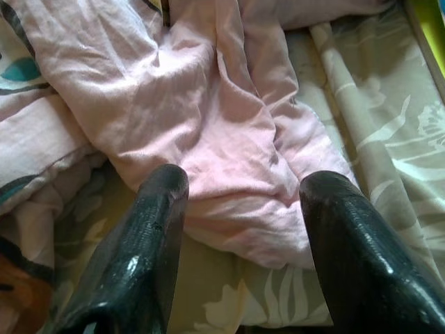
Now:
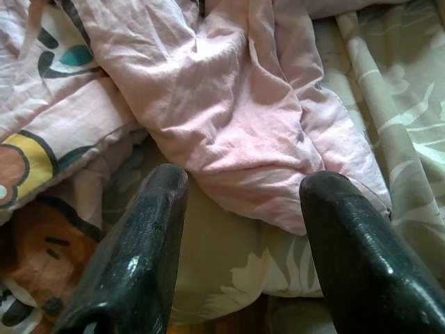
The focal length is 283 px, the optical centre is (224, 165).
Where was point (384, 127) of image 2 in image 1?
[363, 145]
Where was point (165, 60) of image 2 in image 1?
[121, 76]
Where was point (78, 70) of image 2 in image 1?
[23, 86]
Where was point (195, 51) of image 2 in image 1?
[157, 66]
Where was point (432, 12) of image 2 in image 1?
[404, 23]
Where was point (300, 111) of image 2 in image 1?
[273, 130]
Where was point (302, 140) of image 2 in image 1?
[276, 162]
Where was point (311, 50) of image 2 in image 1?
[284, 63]
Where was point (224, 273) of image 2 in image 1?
[197, 309]
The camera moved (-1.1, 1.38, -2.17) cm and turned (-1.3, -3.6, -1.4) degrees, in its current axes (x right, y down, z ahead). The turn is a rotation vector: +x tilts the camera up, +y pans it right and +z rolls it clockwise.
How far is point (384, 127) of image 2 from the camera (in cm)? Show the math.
Same point in image 1: (363, 145)
Lens distortion: small
With the camera's turn undone = (363, 145) rotated by (1.3, 3.6, 1.4) degrees = (387, 141)
Disparity in y = 141 - 127 = 14 px
Pixels from centre = 141 - 165 = -24 px
Depth = (focal length * move down - pixels from centre * move ahead) / disparity = (283 * 1.38 - (-24) * (-2.17)) / 14 = (390.54 - 52.08) / 14 = 338.46 / 14 = 24.2 cm
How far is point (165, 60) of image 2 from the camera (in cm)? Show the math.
Same point in image 1: (121, 76)
Lens distortion: small
With the camera's turn undone = (121, 76) rotated by (1.3, 3.6, 1.4) degrees = (142, 69)
Disparity in x = 142 - 165 = -23 px
Pixels from centre = 142 - 224 = -82 px
Depth = (focal length * move right - pixels from centre * move ahead) / disparity = (283 * (-1.1) - (-82) * (-2.17)) / (-23) = (-311.3 - 177.94) / (-23) = -489.24 / (-23) = 21.3 cm
